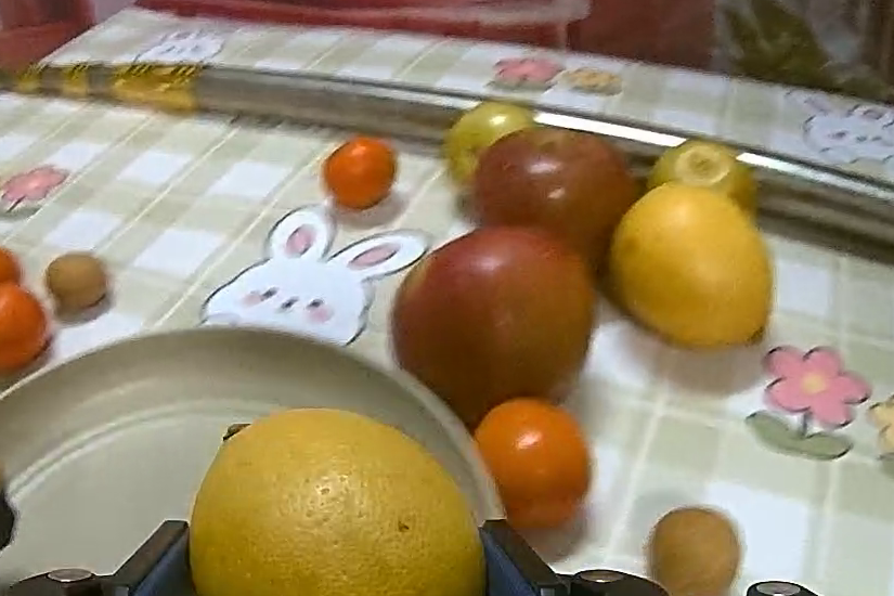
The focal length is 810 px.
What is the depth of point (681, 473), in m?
0.243
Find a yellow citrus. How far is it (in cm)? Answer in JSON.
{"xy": [338, 557], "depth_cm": 11.6}
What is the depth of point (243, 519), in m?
0.122
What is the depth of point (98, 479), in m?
0.270
